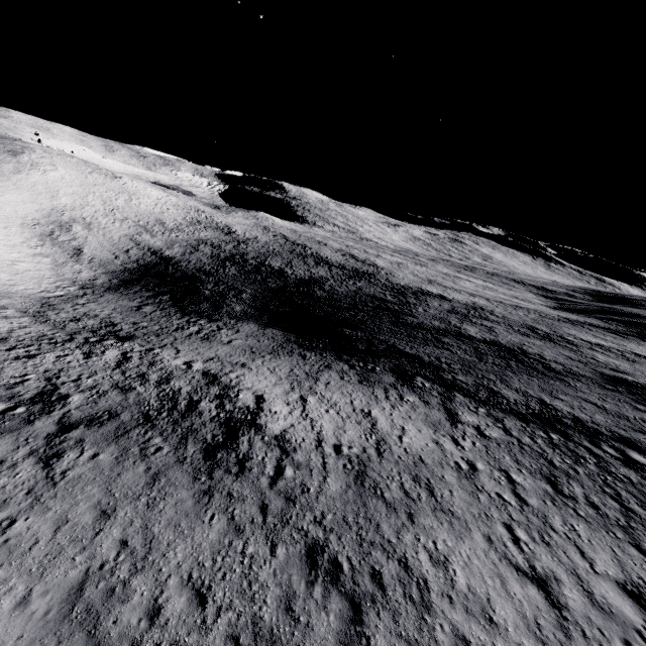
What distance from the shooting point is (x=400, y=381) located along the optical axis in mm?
25969

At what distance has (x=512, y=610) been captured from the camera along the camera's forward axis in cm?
903

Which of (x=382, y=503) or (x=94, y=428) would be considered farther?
(x=94, y=428)

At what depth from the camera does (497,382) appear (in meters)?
28.1

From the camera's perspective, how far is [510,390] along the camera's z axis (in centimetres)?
2659

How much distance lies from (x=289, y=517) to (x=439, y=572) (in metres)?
4.91

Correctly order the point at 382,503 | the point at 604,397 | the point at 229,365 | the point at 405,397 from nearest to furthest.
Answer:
the point at 382,503, the point at 405,397, the point at 229,365, the point at 604,397

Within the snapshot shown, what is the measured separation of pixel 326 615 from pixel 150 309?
42.2m

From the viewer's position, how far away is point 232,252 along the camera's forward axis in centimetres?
7819

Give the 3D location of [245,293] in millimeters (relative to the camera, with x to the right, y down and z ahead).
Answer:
(-13126, -5062, 54906)

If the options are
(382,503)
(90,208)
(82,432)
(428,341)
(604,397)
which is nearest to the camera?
(382,503)

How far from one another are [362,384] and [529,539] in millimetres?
14083

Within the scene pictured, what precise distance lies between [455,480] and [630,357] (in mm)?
44528

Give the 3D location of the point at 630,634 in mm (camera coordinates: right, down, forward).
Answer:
(8512, 8624, 8945)

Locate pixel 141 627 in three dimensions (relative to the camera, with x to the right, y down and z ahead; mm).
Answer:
(-4032, 6772, 7188)

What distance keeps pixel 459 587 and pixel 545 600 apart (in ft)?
8.56

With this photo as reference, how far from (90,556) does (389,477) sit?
10.5m

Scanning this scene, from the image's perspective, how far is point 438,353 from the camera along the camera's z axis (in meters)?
34.0

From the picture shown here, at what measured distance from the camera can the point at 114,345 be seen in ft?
88.4

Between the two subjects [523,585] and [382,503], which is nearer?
[523,585]

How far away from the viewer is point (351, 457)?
14930 millimetres

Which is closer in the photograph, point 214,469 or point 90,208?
point 214,469

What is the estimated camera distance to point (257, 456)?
14016 millimetres
